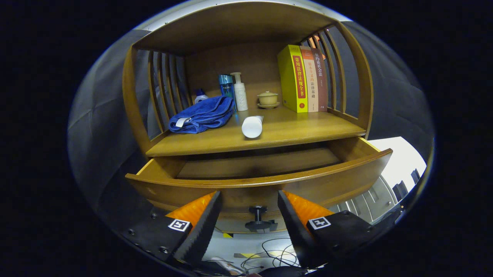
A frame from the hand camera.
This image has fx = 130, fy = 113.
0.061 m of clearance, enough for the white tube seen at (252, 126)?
Yes.
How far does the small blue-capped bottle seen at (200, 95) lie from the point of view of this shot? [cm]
50 cm.
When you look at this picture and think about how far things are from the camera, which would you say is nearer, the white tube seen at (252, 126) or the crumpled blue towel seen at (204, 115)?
The white tube.
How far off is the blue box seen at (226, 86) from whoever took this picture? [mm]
463 mm.
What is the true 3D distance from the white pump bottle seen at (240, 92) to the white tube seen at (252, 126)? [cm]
35 cm.
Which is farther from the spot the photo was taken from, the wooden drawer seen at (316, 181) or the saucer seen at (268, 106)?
The saucer.
